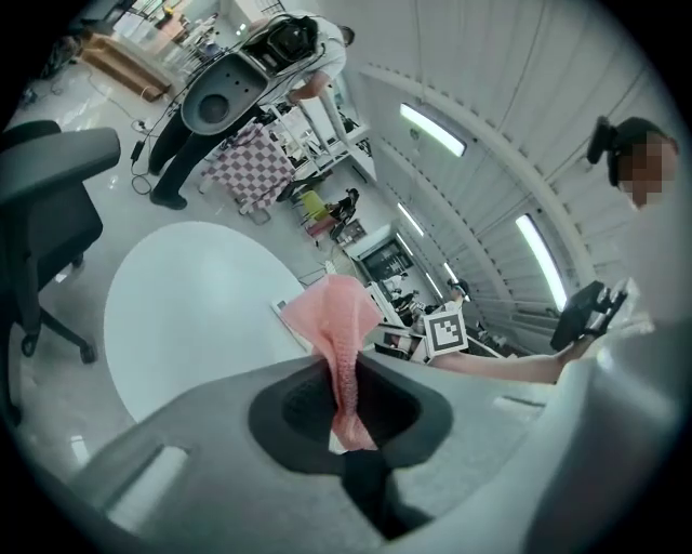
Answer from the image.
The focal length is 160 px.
| the surface at [307, 282] depth value | 229cm |
| the cloth at pixel [344, 319] range from camera | 9cm |
| camera depth of the surface at [324, 210] | 363cm |
| Euclidean the cloth at pixel [344, 319]–the surface at [234, 334] | 24cm |
| estimated depth of the surface at [395, 255] | 452cm |
| the surface at [399, 225] observed depth | 444cm |
| which nearer the surface at [234, 334] vs the surface at [477, 200] | the surface at [234, 334] |
